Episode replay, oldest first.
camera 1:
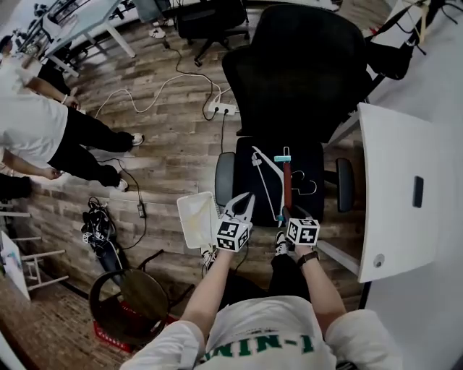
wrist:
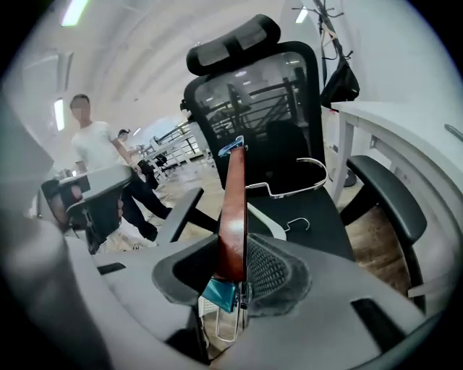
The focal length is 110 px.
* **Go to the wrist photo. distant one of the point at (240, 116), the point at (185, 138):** The point at (185, 138).
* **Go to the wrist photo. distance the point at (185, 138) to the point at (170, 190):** 1.11 m.
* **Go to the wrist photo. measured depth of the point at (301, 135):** 0.33 m.
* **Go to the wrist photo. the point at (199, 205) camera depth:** 1.35 m.
